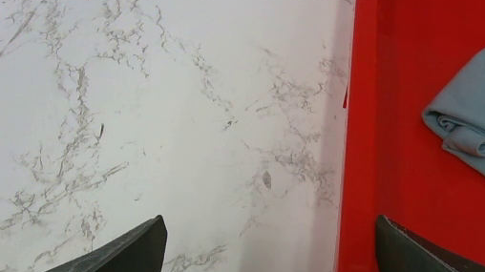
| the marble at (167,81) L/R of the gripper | Left |
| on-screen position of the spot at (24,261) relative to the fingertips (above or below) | Below |
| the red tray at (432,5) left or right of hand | Right |
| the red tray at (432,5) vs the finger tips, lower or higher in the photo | Higher |
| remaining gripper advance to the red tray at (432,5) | 273 mm |
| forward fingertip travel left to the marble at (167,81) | 170 mm |
